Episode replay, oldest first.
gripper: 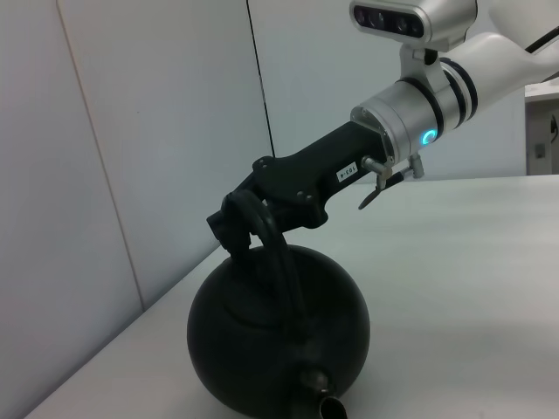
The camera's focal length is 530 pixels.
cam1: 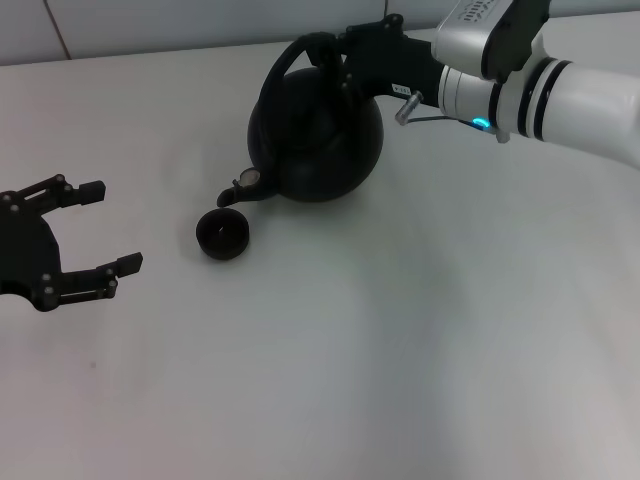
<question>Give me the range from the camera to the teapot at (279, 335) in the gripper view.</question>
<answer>Roughly 345 mm.</answer>
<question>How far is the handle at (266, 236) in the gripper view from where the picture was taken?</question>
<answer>Maybe 338 mm.</answer>
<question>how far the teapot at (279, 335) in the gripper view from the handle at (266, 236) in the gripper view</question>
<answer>I'd say 65 mm.</answer>
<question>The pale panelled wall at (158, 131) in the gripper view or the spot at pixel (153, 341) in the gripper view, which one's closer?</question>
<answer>Pretty sure it's the spot at pixel (153, 341) in the gripper view.</answer>
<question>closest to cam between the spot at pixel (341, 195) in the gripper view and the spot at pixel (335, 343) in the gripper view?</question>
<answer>The spot at pixel (335, 343) in the gripper view is nearer.</answer>
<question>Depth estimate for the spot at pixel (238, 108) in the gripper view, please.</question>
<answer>That's 823 mm.</answer>
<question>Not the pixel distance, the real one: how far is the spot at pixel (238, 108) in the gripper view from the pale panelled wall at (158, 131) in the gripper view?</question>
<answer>Estimated: 206 mm.</answer>
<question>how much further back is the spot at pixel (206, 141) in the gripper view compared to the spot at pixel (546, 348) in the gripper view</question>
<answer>I'd say 326 mm.</answer>
